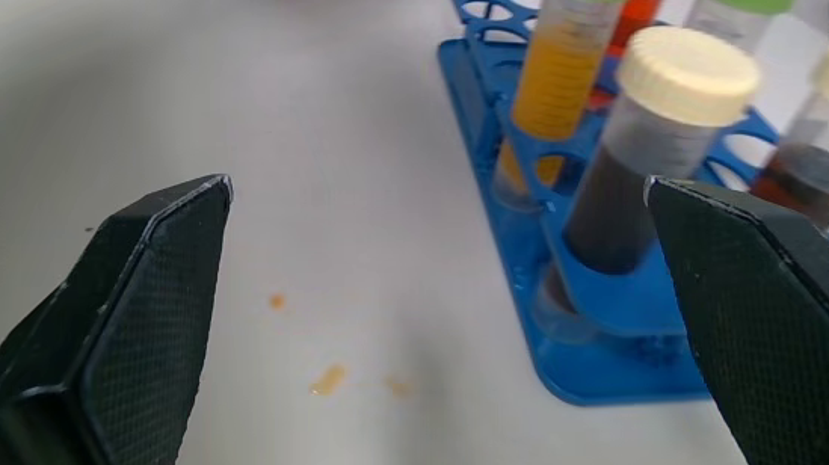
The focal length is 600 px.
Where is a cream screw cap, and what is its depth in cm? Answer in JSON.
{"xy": [683, 74], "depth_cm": 15.3}
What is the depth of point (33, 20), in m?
0.354
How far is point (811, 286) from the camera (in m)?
0.065
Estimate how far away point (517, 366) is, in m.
0.213
